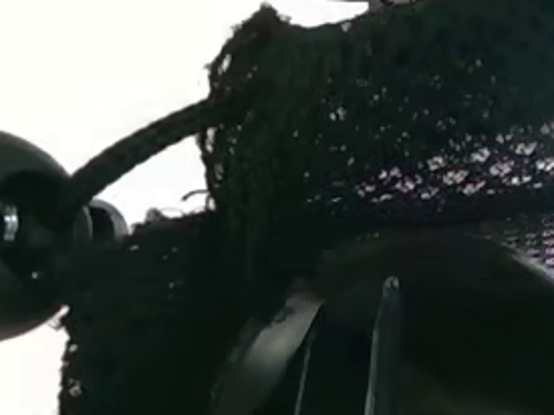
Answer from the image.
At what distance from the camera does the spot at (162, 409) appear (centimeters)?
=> Roughly 8.8 centimeters.
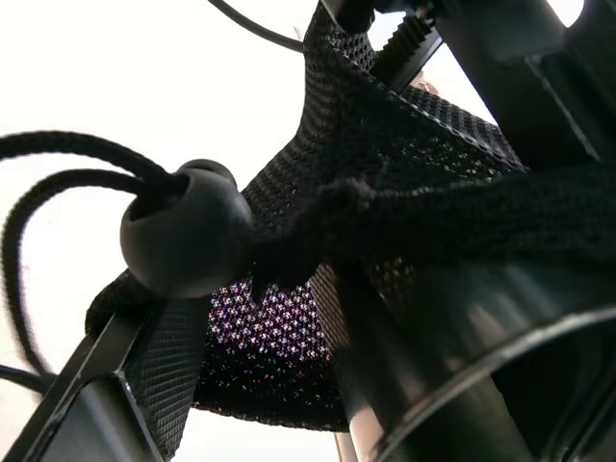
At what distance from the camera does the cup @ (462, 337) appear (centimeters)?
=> Roughly 4.8 centimeters.
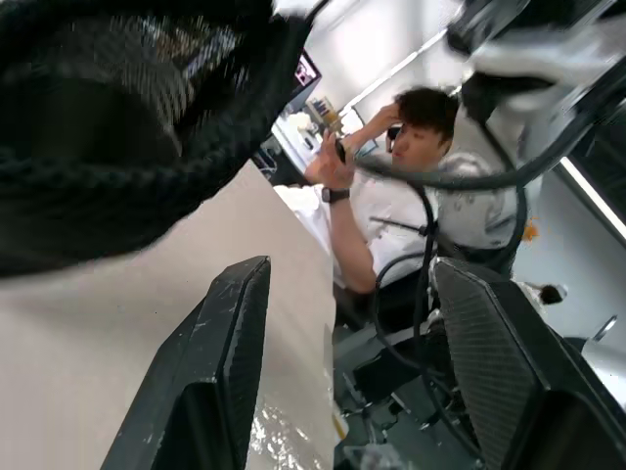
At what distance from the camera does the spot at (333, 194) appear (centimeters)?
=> Roughly 98.0 centimeters.
